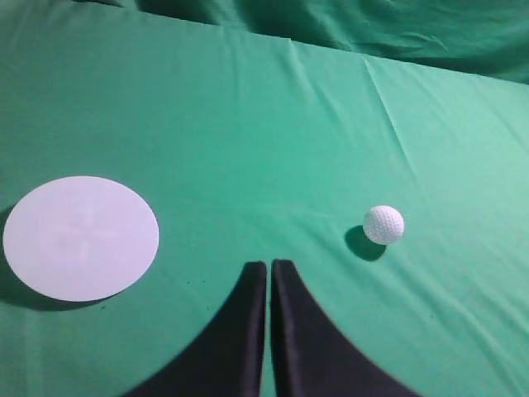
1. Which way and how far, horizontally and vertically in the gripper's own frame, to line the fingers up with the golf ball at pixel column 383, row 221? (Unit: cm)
Right 11.3 centimetres, then down 10.4 centimetres
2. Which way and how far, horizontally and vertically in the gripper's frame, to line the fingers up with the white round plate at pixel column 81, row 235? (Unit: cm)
Left 15.7 centimetres, then down 9.0 centimetres
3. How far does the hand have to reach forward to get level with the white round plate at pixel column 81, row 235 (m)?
Roughly 0.203 metres
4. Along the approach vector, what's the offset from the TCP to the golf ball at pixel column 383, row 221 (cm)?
Roughly 26.1 centimetres
